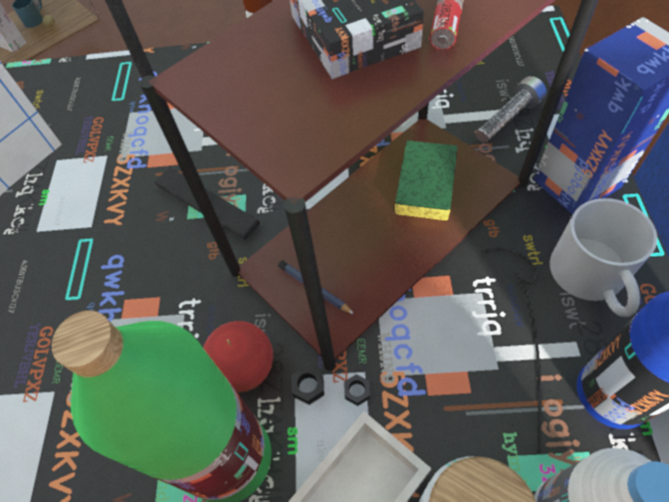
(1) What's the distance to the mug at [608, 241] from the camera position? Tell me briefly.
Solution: Roughly 61.4 cm from the viewpoint.
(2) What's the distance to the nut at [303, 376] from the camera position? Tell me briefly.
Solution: Roughly 55.6 cm from the viewpoint.
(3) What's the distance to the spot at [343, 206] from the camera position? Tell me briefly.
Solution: Roughly 67.1 cm from the viewpoint.
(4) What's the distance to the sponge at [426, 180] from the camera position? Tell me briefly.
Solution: Roughly 64.9 cm from the viewpoint.
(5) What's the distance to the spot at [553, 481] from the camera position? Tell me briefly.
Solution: Roughly 45.3 cm from the viewpoint.
